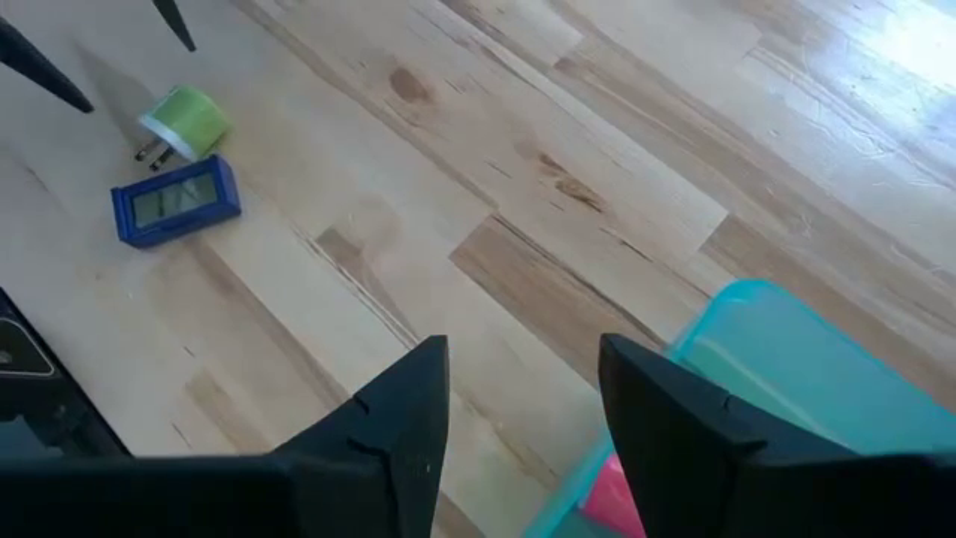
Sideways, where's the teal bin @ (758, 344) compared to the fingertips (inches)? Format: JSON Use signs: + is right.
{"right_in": 5.2}
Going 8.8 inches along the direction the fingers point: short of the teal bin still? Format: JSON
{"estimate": false}
